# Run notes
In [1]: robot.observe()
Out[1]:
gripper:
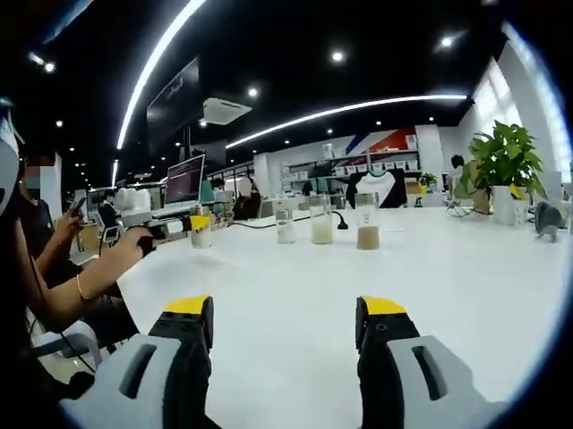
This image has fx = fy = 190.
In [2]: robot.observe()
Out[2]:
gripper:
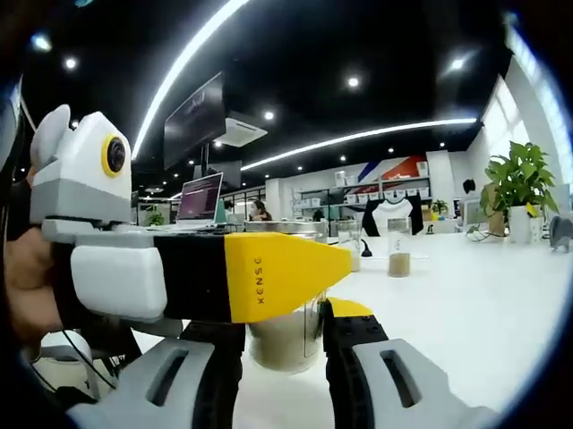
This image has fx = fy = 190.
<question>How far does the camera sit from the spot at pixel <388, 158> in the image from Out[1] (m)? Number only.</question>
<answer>4.31</answer>
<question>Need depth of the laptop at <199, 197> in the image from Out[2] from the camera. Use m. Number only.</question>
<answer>0.87</answer>
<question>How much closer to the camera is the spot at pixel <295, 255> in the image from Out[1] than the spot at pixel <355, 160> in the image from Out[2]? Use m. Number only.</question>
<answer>4.87</answer>
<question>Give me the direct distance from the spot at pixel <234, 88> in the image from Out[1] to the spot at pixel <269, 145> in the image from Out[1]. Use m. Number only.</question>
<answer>3.14</answer>
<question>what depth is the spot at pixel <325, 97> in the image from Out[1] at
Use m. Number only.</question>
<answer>3.35</answer>
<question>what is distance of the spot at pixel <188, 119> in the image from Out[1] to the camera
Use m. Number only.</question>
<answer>0.68</answer>
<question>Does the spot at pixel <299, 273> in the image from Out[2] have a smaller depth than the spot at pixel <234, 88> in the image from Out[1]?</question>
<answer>Yes</answer>
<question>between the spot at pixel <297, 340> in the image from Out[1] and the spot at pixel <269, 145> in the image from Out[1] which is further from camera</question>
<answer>spot at pixel <269, 145> in the image from Out[1]</answer>
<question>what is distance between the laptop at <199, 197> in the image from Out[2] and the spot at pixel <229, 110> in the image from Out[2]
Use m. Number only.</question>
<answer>2.44</answer>
